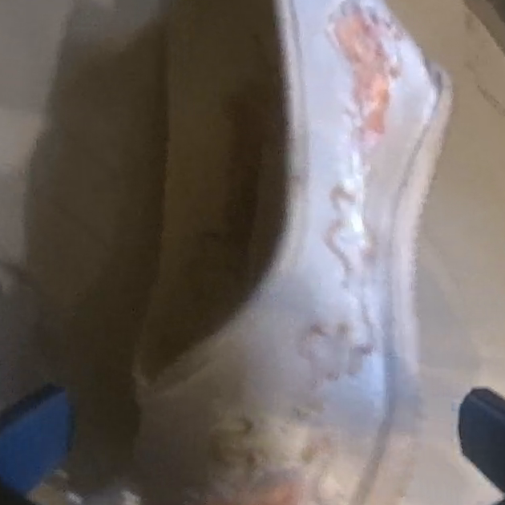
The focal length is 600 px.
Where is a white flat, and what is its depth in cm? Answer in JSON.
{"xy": [340, 204], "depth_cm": 15.5}
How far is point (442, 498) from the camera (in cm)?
26.6
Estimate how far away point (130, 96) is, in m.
0.202
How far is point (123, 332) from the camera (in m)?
0.197
